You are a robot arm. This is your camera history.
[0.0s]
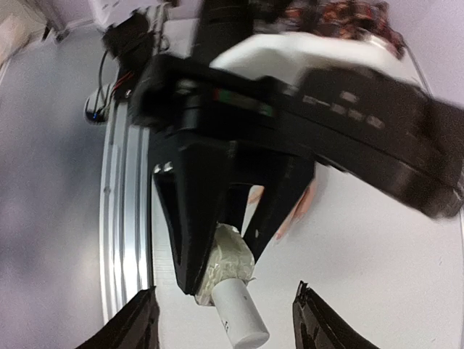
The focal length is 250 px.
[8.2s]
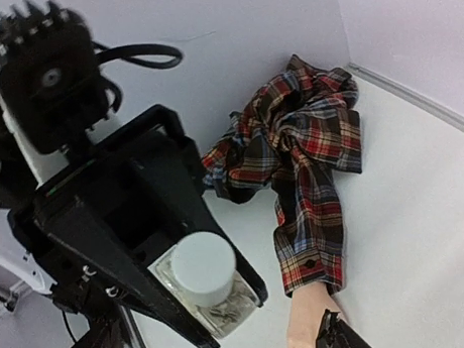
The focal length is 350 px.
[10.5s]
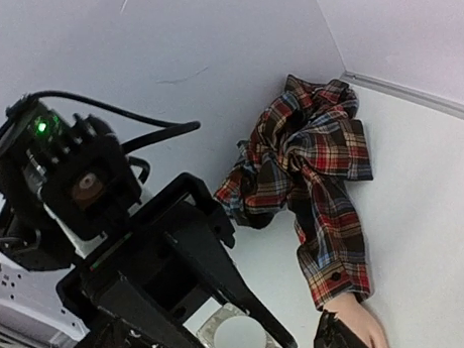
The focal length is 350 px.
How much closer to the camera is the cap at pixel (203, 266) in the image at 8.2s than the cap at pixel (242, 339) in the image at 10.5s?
0.035 metres.
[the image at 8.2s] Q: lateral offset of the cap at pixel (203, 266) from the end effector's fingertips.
Left: 0.007 metres.
